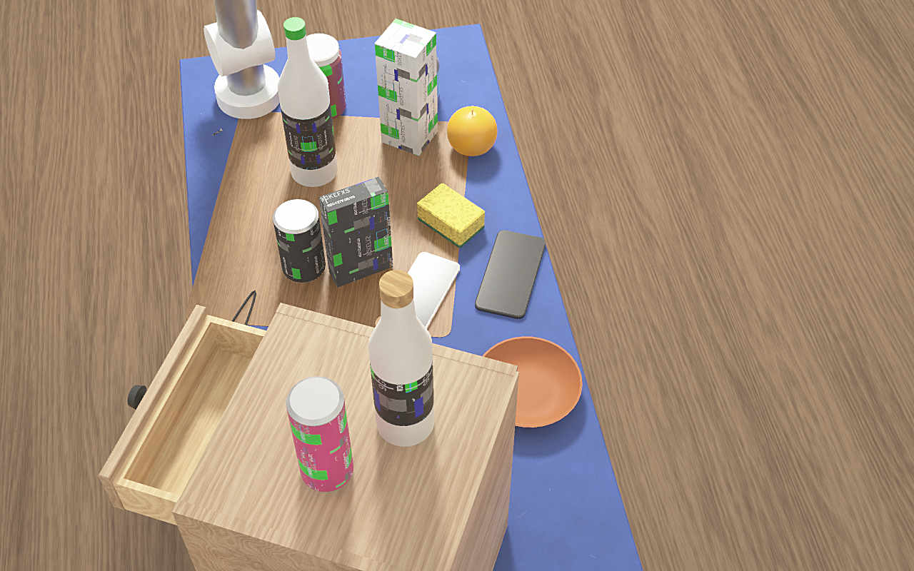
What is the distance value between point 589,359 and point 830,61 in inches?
48.22

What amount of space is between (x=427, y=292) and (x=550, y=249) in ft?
3.592

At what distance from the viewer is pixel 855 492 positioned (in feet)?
7.930

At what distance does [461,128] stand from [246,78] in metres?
0.372

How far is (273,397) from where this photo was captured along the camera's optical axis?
4.043 ft

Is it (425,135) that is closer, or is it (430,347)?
(430,347)

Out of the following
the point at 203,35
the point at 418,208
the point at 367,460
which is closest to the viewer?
the point at 367,460

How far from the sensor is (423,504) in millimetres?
1157

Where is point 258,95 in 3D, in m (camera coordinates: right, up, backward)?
(-0.334, 0.319, -1.979)

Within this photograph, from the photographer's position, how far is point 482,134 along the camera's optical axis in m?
1.887

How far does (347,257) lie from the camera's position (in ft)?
5.677

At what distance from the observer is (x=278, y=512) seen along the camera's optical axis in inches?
45.33

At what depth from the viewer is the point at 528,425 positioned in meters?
1.602

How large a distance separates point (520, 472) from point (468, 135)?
22.84 inches

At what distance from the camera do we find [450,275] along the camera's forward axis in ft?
5.832

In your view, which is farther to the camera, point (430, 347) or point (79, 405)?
point (79, 405)

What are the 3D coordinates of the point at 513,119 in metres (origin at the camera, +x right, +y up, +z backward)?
(0.148, 0.434, -3.084)
